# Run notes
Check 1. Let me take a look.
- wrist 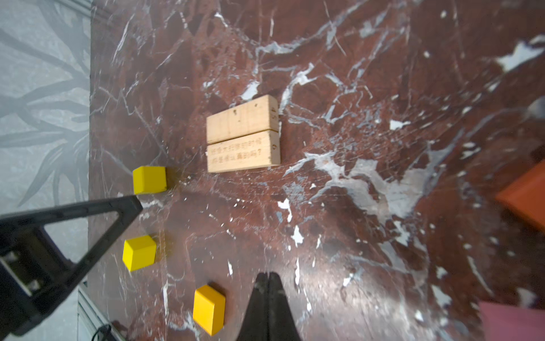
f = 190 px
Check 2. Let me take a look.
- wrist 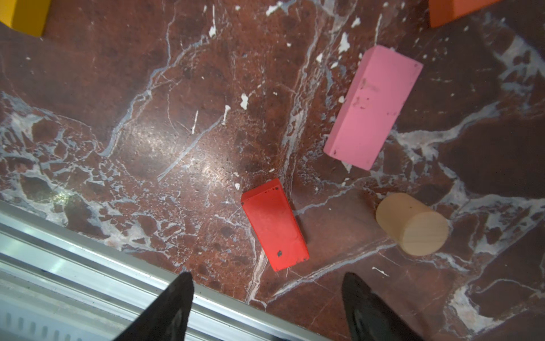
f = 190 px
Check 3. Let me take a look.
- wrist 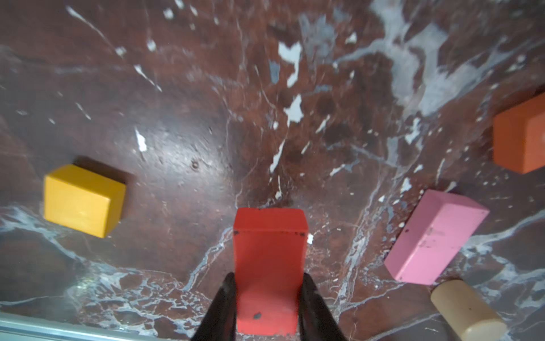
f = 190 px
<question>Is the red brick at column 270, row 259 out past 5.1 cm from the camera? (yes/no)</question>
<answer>Yes.</answer>
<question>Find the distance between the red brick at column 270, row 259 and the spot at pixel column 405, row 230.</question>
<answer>10.6 cm.</answer>
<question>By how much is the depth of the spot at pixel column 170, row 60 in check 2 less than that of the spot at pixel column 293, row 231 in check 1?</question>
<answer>3.0 cm.</answer>
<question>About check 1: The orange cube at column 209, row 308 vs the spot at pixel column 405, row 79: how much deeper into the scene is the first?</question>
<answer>7.4 cm.</answer>
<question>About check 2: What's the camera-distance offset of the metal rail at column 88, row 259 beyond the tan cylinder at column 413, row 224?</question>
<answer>4.9 cm.</answer>
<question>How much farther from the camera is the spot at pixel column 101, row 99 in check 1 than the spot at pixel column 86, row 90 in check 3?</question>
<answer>34.8 cm.</answer>
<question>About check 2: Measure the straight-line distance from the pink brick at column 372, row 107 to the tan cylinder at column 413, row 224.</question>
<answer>7.0 cm.</answer>
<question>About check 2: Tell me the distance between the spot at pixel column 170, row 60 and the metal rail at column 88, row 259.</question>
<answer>17.1 cm.</answer>
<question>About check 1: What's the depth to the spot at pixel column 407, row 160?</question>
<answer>10.8 cm.</answer>
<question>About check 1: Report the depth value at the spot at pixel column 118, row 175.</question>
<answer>37.0 cm.</answer>
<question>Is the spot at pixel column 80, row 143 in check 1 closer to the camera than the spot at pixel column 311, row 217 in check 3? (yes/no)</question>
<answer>No.</answer>
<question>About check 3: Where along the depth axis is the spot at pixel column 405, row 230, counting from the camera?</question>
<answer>12.9 cm.</answer>
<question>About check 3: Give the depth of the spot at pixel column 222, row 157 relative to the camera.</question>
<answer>10.9 cm.</answer>
